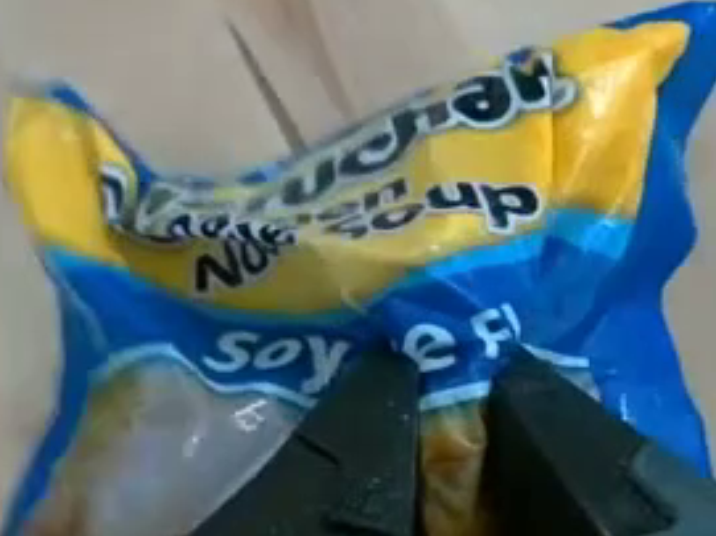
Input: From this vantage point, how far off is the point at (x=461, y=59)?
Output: approximately 179 mm
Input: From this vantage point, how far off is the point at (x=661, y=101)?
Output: approximately 110 mm
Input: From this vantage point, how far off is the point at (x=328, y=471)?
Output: approximately 70 mm
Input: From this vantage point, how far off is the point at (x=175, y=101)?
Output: approximately 193 mm
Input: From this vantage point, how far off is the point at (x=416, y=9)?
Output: approximately 184 mm
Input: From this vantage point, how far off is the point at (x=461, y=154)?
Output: approximately 104 mm
